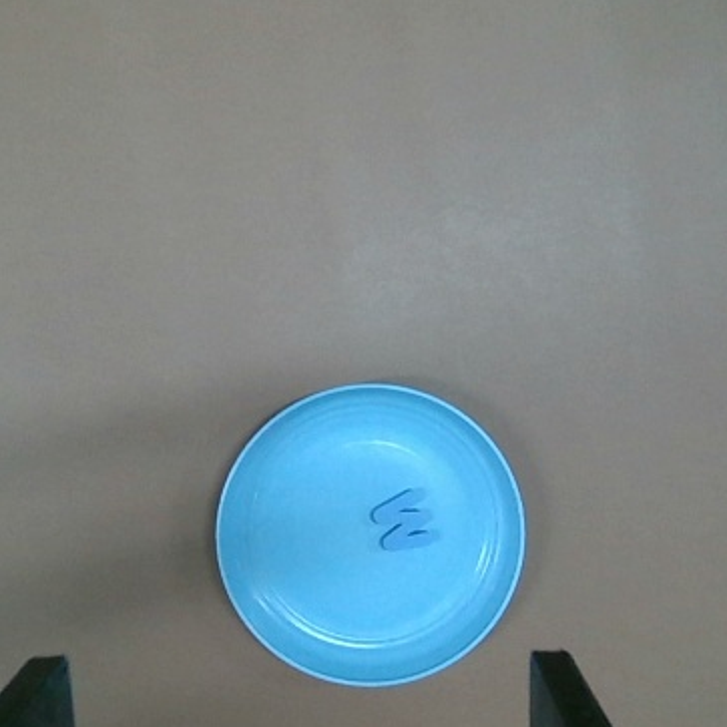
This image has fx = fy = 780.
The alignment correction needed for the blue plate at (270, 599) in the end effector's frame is 41 mm to the left and 123 mm down.
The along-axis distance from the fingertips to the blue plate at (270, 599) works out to 334 mm.
